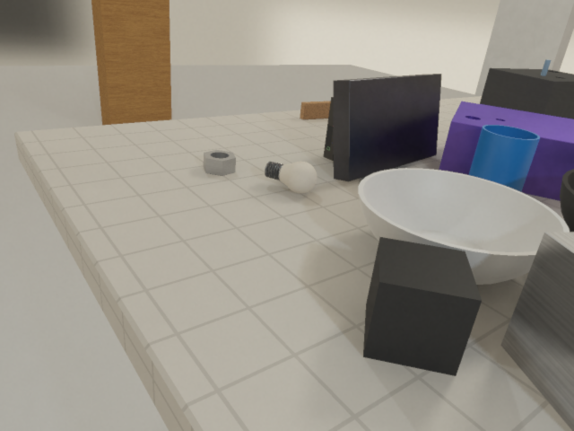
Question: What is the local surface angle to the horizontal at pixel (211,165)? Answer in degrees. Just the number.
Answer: 90

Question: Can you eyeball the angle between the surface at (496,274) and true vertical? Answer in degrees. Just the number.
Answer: 31

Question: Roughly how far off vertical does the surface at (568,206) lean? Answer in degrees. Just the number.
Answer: 16

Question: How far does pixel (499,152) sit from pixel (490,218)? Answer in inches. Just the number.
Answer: 3

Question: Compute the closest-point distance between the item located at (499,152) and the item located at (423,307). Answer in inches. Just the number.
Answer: 7

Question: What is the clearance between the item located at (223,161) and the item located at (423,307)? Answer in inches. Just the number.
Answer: 8

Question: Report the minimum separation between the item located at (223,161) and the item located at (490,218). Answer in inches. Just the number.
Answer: 5

